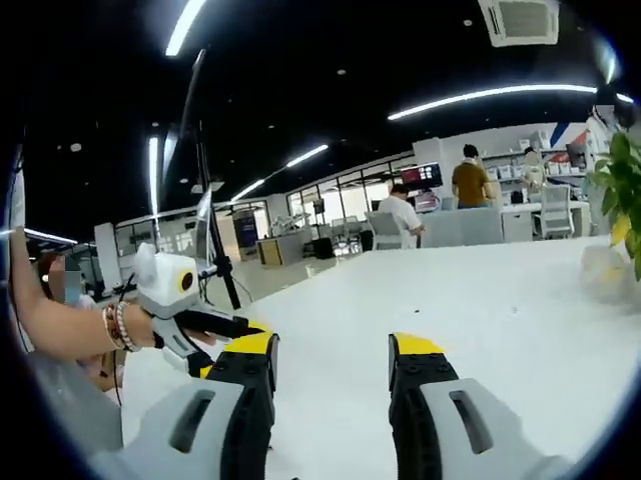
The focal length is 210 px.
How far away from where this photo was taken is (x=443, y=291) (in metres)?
0.468

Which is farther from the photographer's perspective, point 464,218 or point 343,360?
point 464,218

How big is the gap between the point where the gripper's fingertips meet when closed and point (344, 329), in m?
0.309

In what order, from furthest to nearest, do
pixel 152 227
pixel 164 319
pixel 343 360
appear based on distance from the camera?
1. pixel 152 227
2. pixel 343 360
3. pixel 164 319

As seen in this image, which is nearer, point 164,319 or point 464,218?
point 164,319

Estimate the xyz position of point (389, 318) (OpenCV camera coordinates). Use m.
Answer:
(0.128, 0.159, 0.415)

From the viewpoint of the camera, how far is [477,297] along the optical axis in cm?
38.0

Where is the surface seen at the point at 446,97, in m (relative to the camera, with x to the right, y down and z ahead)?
(2.067, -2.573, 2.637)

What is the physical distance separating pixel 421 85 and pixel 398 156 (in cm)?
282.3

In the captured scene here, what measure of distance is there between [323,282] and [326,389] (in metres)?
0.534

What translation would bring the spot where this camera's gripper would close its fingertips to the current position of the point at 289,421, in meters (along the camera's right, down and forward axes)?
(-0.059, 0.164, 0.061)

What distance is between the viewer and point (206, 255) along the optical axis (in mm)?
556

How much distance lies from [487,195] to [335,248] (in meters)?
4.080

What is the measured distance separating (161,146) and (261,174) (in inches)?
116.90

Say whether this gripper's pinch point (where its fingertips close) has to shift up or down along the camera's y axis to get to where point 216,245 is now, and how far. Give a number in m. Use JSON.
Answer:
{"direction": "up", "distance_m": 0.048}

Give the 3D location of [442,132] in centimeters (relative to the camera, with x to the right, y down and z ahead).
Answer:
(307.4, -301.1, 457.0)

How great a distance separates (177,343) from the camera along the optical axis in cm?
15.9

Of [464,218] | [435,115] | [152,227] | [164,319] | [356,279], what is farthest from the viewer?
[152,227]

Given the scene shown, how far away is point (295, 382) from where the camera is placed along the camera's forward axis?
0.268 m

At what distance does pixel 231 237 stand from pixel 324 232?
2.634 m

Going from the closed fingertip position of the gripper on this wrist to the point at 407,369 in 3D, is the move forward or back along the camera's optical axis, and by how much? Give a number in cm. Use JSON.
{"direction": "back", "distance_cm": 5.6}

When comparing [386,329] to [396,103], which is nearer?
[386,329]

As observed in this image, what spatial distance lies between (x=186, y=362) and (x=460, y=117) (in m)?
5.851

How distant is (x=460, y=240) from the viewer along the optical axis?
3.094 ft

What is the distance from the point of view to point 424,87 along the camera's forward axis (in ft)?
8.296

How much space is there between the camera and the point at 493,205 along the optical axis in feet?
6.011

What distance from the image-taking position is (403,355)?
8.3cm
